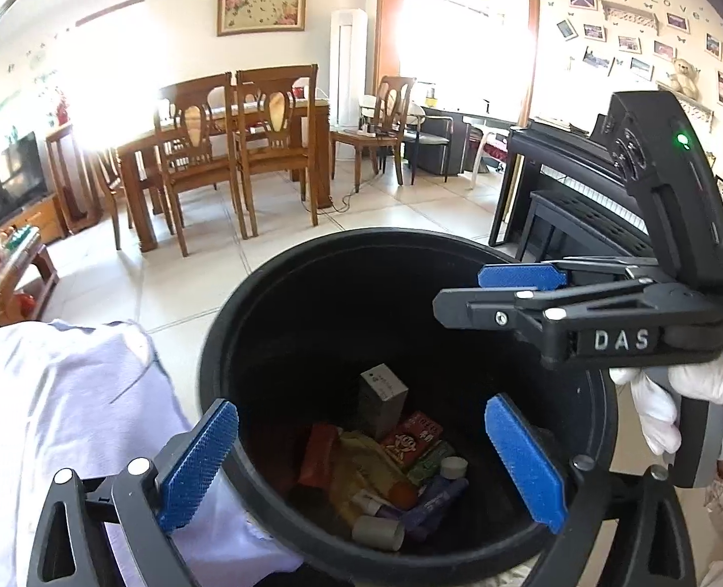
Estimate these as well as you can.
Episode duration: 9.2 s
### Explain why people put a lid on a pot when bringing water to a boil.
A lid traps heat and steam, so the water boils faster and uses less energy.

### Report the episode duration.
The episode duration is 9.2 s.

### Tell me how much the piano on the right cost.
I can't tell from the photo how much the piano cost.

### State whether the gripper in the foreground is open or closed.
Open.

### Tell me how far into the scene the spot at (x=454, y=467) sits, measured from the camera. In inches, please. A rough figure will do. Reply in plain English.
The distance from the camera to the spot at (x=454, y=467) is 14 inches.

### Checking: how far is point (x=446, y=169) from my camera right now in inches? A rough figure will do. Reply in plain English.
The camera depth at point (x=446, y=169) is 117 inches.

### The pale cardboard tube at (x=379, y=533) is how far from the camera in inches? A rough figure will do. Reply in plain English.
From where the picture was taken, the pale cardboard tube at (x=379, y=533) is about 11 inches away.

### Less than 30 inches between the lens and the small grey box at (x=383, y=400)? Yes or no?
yes

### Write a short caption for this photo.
Gripper over a black bin of small items

